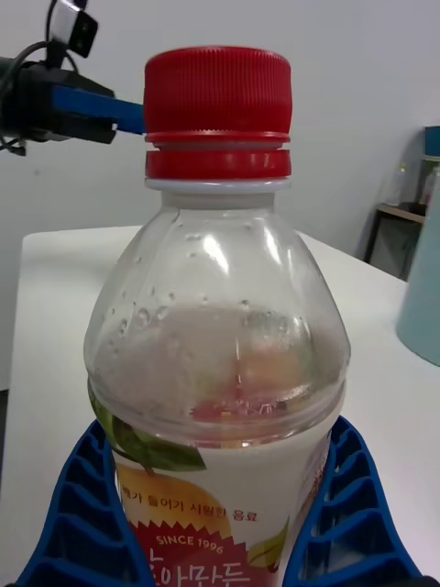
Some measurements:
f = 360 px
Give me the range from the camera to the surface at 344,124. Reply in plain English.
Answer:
In camera coordinates, the surface at 344,124 has a depth of 1570 mm.
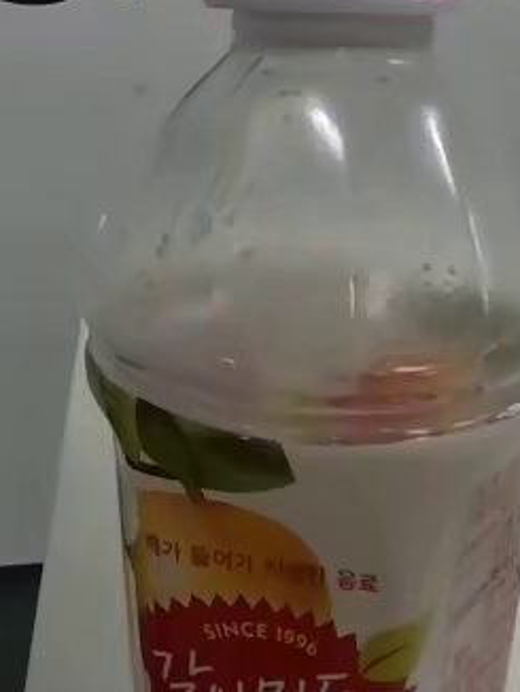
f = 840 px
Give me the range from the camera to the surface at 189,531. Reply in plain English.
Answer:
In camera coordinates, the surface at 189,531 has a depth of 102 mm.
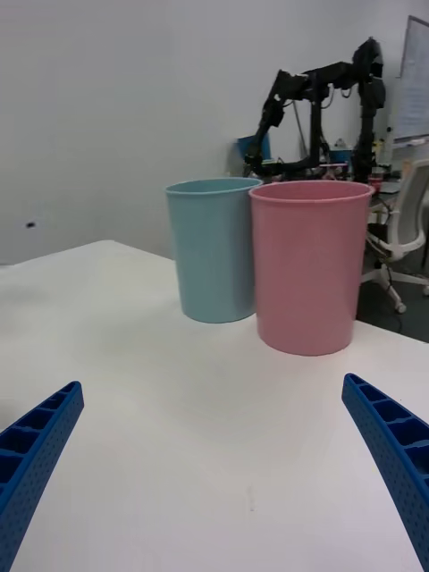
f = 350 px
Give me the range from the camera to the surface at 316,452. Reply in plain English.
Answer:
In camera coordinates, the surface at 316,452 has a depth of 352 mm.
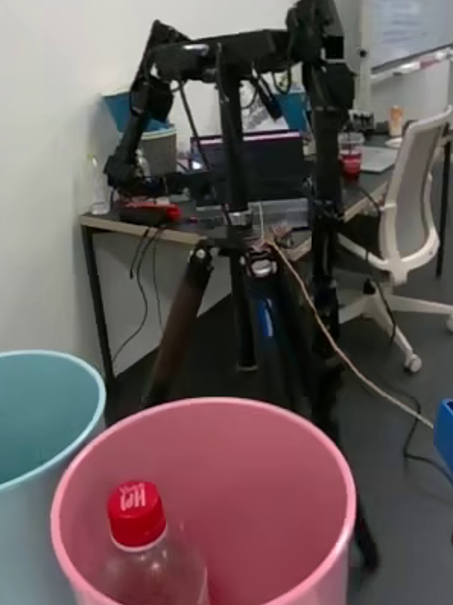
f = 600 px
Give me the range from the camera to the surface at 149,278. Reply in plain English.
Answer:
In camera coordinates, the surface at 149,278 has a depth of 2337 mm.
